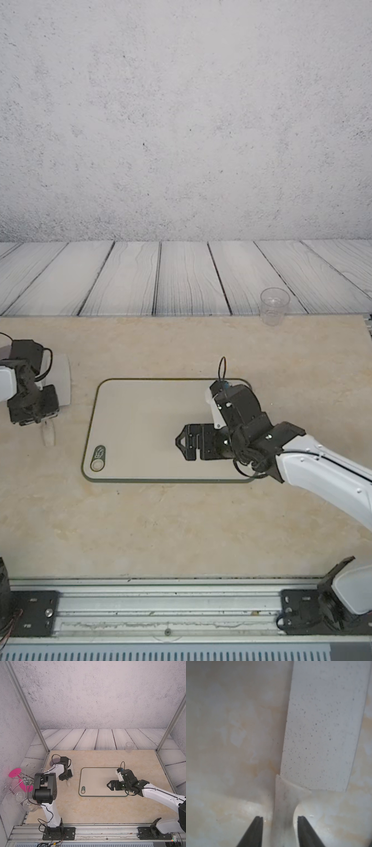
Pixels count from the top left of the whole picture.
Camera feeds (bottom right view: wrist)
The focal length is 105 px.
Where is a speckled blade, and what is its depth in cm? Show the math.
Pixel: (322, 734)
Edges: (286, 718), (360, 727)
Apparent size = sqrt((360 - 286)^2 + (727 - 718)^2) = 75 px
Actual size: about 6.7 cm
Distance = focal length * actual size / apparent size = 105 * 6.7 / 75 = 9.4 cm
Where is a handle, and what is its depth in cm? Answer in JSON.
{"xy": [283, 816], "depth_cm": 10.6}
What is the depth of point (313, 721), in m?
0.093
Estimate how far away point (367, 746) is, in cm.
9.7
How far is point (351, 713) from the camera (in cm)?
9.2
